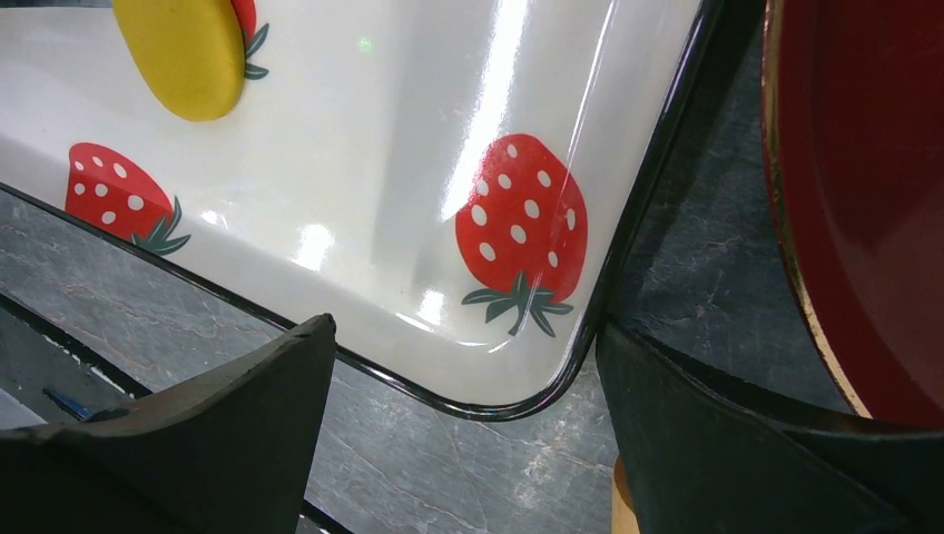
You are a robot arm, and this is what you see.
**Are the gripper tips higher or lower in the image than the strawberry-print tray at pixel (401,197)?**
Lower.

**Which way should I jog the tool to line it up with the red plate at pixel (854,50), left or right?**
Right.

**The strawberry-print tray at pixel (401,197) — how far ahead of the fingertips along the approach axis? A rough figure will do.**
4 cm.

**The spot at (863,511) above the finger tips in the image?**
No.

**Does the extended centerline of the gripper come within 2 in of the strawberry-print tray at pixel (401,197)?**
Yes.

